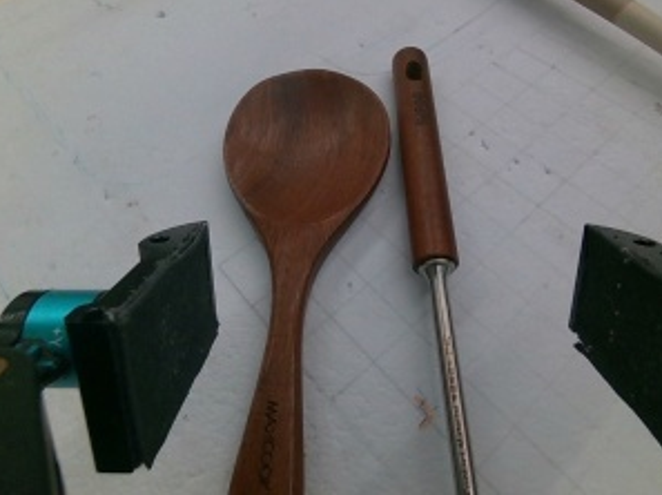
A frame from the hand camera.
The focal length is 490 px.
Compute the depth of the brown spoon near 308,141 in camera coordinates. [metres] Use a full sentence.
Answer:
The camera is separated from the brown spoon near 308,141 by 0.226 m.
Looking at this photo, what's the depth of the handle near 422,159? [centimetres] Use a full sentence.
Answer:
The handle near 422,159 is at a depth of 20.0 cm.
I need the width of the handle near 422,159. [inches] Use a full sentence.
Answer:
Measured across, the handle near 422,159 comes to 0.6 in.
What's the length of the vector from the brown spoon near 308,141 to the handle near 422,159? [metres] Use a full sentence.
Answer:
The segment joining the brown spoon near 308,141 and the handle near 422,159 has a length of 0.056 m.
